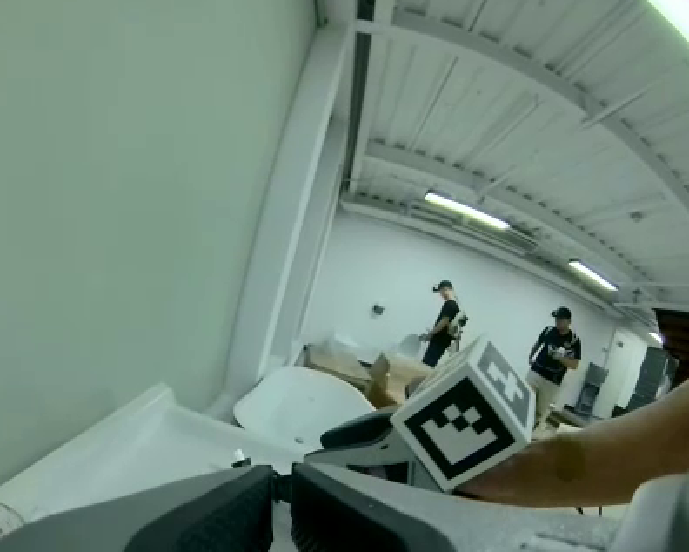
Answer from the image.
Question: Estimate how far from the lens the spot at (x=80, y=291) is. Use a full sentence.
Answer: The z-distance from the camera to the spot at (x=80, y=291) is 0.3 m.

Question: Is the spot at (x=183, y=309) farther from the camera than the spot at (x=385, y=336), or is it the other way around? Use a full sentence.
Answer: Of the spot at (x=183, y=309) and the spot at (x=385, y=336), the one with the larger depth is the spot at (x=385, y=336).

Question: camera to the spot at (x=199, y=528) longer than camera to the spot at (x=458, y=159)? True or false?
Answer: False.

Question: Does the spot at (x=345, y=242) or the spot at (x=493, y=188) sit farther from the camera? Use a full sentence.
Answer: Looking at the spot at (x=345, y=242) and the spot at (x=493, y=188), the one further back is the spot at (x=345, y=242).

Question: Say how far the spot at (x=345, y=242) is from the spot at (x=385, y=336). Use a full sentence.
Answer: The 3D distance between the spot at (x=345, y=242) and the spot at (x=385, y=336) comes to 1.6 m.

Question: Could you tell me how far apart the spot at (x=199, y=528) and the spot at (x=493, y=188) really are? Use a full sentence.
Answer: The spot at (x=493, y=188) lies at a distance from the spot at (x=199, y=528) of about 3.7 m.

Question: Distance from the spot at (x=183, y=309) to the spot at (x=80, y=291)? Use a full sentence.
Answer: The straight-line distance between the spot at (x=80, y=291) and the spot at (x=183, y=309) is 0.4 m.

